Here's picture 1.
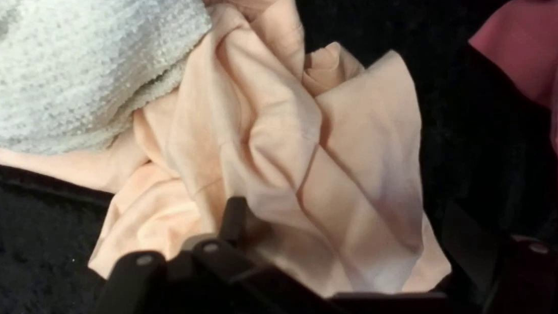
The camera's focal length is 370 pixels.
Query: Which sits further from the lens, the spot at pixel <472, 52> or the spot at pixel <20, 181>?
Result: the spot at pixel <20, 181>
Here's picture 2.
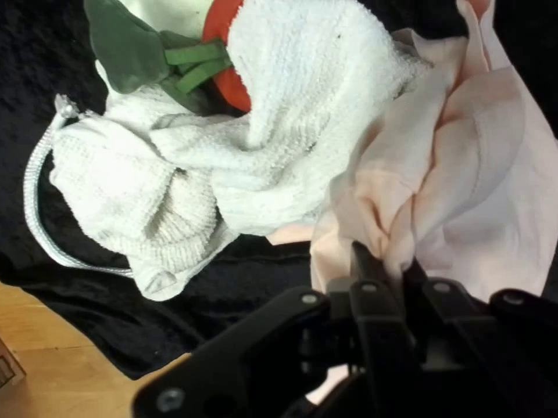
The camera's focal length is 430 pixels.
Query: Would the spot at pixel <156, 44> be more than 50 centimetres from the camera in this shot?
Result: no
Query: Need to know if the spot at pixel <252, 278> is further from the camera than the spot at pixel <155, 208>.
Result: yes
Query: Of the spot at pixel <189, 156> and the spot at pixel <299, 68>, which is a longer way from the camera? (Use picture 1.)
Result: the spot at pixel <299, 68>
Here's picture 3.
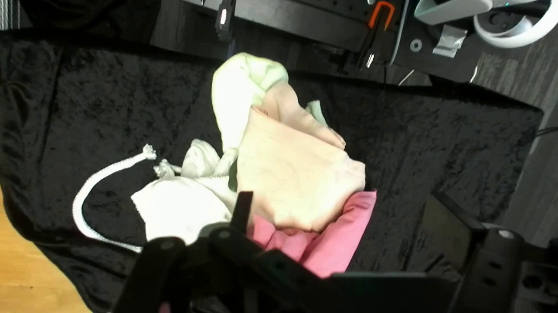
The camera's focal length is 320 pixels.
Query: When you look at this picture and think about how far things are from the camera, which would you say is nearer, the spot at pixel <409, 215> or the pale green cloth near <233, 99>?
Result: the pale green cloth near <233, 99>
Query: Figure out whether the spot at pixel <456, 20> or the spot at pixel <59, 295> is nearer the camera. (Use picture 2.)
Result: the spot at pixel <456, 20>
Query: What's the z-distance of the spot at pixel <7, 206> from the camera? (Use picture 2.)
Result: 53.0 centimetres
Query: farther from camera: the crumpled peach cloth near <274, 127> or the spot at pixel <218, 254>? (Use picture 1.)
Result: the crumpled peach cloth near <274, 127>
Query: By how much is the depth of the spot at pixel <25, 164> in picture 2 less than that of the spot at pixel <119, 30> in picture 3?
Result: 75.3 centimetres
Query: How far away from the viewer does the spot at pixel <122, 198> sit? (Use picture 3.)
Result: 55.5 centimetres
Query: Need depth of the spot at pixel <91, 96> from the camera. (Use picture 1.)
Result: 16.1 centimetres
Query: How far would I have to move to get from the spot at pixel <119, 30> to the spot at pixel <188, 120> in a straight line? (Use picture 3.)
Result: 96.9 centimetres
